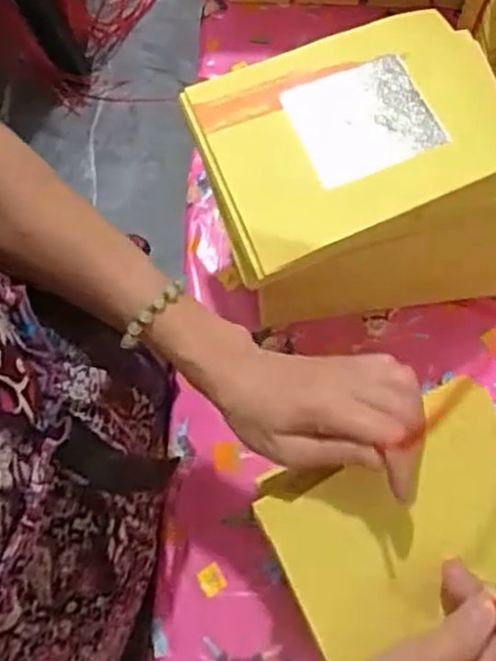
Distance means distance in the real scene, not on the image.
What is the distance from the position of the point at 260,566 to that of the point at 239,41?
53.4 cm

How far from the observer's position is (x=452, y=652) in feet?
1.373

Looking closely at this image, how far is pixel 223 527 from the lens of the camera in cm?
63.4

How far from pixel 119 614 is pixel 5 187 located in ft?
1.001

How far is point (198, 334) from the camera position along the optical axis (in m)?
0.452

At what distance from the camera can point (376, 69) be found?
49.5 centimetres

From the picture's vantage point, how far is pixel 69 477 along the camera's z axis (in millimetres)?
450

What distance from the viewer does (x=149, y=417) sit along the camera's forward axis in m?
0.557

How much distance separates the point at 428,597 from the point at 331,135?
0.309m

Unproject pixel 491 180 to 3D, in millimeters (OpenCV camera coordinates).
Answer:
(178, -109, 469)

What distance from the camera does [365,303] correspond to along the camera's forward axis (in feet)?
2.061

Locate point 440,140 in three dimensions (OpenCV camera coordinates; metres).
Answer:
(0.144, -0.142, 0.480)

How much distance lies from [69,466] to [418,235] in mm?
289

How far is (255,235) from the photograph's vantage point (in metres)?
0.479

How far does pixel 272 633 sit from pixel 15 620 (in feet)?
0.921

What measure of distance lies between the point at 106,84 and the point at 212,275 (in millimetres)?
1141

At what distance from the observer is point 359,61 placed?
1.642 ft

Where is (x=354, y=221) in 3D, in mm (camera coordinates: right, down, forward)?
(76, -78, 470)
